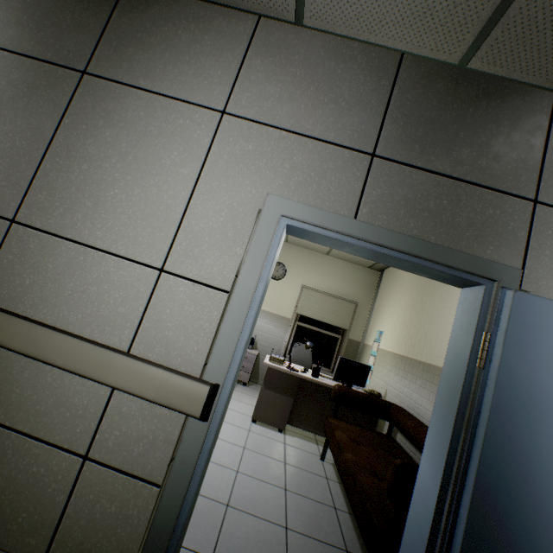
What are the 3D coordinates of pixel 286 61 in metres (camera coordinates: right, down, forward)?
(0.06, -1.31, 1.69)

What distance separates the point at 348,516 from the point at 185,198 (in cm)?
314

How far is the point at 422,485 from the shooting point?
1438 mm

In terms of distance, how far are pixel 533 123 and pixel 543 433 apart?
5.40 feet

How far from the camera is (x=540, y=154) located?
157 cm

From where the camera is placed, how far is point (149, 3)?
69.7 inches

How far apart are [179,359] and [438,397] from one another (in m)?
1.43

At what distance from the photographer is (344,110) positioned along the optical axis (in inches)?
64.3

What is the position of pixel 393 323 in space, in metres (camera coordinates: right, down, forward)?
(2.01, 0.81, 4.75)

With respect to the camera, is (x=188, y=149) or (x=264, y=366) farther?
(x=264, y=366)

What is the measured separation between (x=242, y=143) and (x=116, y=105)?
810 mm

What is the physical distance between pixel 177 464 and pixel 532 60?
9.15ft

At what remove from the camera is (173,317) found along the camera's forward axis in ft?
4.84

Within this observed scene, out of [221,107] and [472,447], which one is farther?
[221,107]

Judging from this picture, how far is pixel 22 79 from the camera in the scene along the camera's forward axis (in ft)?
5.61

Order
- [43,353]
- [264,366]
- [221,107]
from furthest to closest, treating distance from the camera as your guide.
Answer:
[264,366]
[221,107]
[43,353]

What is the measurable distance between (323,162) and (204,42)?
109 cm

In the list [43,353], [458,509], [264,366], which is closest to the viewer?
[458,509]

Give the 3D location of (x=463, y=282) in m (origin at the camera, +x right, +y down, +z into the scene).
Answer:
(1.04, 0.04, 1.54)

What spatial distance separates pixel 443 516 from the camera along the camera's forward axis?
1.29 metres

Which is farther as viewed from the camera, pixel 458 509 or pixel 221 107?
pixel 221 107

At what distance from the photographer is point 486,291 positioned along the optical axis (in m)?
1.45

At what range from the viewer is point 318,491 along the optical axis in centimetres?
285
